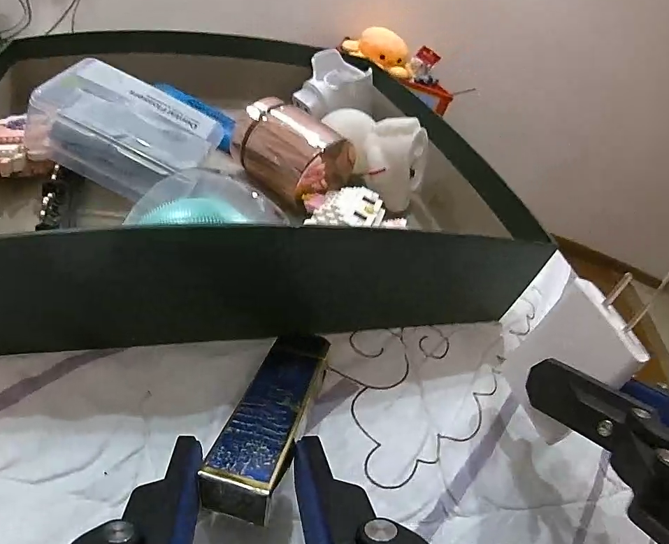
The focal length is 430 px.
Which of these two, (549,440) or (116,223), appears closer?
(549,440)

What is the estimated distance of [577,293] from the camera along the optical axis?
137 millimetres

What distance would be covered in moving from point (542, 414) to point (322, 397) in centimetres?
8.7

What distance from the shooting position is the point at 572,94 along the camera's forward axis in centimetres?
147.3

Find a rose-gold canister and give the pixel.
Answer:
(296,153)

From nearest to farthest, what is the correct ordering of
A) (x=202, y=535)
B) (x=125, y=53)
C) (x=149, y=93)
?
(x=202, y=535), (x=149, y=93), (x=125, y=53)

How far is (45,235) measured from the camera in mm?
94

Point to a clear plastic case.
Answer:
[119,122]

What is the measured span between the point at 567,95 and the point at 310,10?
1.061 metres

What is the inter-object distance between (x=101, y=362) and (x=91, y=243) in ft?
0.169

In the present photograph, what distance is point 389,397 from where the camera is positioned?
0.165m

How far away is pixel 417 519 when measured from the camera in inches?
5.16

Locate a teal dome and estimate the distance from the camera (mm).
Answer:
(198,205), 164 mm

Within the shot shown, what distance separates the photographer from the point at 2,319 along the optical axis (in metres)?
0.106

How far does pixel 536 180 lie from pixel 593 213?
1.656 ft

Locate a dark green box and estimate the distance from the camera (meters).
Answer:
(184, 289), 0.129 meters

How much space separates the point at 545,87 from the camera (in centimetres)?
144.7

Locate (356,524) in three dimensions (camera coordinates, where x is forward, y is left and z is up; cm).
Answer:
(7.8, -0.7, -5.1)

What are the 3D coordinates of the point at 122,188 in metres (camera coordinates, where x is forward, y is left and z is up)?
(0.175, 0.093, 0.041)

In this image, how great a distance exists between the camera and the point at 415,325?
0.645ft

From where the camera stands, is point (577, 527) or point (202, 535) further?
point (577, 527)
